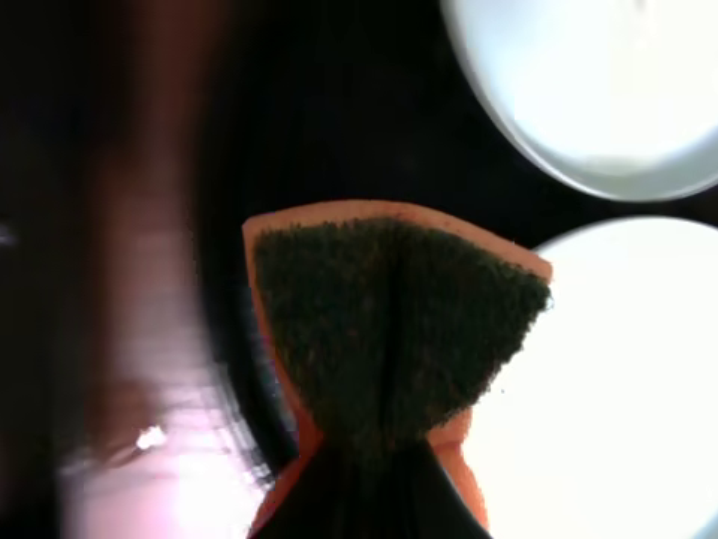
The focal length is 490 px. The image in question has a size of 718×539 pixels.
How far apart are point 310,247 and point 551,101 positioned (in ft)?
0.480

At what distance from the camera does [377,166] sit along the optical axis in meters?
0.180

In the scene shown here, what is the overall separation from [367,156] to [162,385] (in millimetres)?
109

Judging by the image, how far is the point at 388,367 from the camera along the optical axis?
3.00 inches

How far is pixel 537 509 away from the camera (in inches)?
8.47

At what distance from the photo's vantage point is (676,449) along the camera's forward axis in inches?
9.03

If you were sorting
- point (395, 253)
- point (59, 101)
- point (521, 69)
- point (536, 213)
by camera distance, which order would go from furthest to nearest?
point (536, 213) → point (521, 69) → point (59, 101) → point (395, 253)

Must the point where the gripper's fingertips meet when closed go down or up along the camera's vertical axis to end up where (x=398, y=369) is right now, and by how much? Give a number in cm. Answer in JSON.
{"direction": "up", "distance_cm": 1.8}

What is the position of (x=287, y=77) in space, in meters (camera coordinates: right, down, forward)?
(-0.024, -0.066, 0.168)

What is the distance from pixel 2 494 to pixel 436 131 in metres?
0.196

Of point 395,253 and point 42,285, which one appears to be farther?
point 42,285

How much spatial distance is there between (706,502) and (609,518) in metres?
0.059

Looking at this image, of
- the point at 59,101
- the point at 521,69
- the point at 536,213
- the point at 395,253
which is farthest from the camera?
the point at 536,213

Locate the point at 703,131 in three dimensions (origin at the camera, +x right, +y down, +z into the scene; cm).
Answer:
(15.0, -6.0, 20.4)

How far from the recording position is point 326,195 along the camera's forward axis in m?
0.177

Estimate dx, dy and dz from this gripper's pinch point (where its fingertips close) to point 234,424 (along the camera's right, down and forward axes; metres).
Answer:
(-0.048, 0.023, 0.085)

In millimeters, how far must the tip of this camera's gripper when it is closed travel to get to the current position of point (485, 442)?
127

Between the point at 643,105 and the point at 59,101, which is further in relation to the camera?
the point at 643,105

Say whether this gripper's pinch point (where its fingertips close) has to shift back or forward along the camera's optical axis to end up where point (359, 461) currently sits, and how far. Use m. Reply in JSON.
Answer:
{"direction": "back", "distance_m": 0.022}

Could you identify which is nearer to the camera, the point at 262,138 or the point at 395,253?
the point at 395,253

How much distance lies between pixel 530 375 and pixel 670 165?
0.110 meters

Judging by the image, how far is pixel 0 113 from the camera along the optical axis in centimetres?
15.0

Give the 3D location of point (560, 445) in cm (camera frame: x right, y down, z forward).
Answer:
(9.0, 7.9, 21.3)

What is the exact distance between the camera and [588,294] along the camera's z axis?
20.5 centimetres

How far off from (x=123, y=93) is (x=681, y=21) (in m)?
0.212

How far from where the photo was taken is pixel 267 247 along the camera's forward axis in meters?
0.082

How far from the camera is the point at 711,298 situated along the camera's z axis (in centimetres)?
21.9
